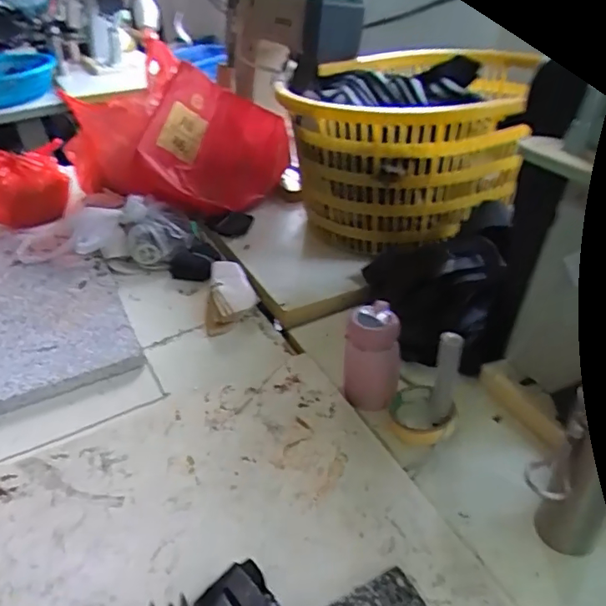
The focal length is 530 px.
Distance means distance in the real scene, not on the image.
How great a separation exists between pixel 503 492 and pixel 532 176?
38.5 cm

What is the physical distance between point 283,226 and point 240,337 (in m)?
0.346

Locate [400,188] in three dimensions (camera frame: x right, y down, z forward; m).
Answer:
(0.163, -0.192, 0.881)

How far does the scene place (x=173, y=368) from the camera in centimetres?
85.4

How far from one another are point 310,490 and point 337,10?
787 millimetres

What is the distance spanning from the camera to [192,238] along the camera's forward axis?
43.98 inches

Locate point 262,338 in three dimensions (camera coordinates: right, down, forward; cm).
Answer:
(-6.7, 5.9, 87.5)

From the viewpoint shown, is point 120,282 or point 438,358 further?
point 120,282

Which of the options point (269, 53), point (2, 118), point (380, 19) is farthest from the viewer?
point (2, 118)

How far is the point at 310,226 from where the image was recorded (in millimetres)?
1073

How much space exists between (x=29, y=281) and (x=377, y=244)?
2.256 feet

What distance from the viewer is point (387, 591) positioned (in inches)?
19.50

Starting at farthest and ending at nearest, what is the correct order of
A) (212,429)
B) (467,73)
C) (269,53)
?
1. (269,53)
2. (467,73)
3. (212,429)

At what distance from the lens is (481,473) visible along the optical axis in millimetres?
617

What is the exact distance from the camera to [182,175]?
3.865ft

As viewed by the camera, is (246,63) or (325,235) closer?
(325,235)

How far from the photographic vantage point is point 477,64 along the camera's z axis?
1006mm

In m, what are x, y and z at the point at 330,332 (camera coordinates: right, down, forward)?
(0.046, 0.050, 0.885)

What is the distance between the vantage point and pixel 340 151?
2.824ft

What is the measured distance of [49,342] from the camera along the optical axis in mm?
870

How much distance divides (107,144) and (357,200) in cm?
68.4

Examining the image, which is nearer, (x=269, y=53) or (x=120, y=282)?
(x=120, y=282)

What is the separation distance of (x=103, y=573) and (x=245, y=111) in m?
0.996
